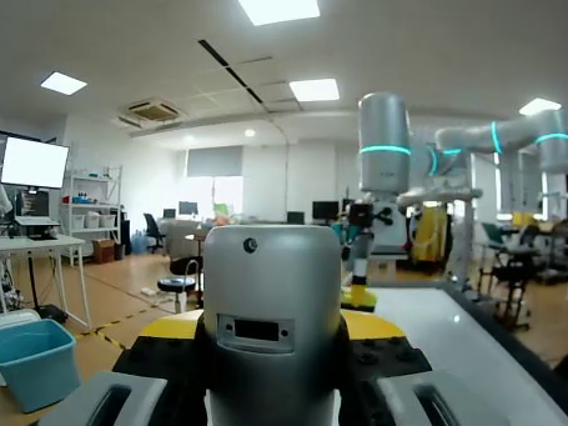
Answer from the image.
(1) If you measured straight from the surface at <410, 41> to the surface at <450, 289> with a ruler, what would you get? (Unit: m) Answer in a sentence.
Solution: From the surface at <410, 41> to the surface at <450, 289> it is 2.39 m.
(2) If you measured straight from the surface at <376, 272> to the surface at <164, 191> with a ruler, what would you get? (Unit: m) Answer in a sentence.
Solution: From the surface at <376, 272> to the surface at <164, 191> it is 4.97 m.
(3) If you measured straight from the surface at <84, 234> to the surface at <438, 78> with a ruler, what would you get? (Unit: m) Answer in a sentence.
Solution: From the surface at <84, 234> to the surface at <438, 78> it is 6.00 m.
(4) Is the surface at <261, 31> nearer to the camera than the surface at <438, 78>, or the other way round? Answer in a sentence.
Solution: Looking at the surface at <438, 78> and the surface at <261, 31>, what sits nearer the lens is the surface at <261, 31>.
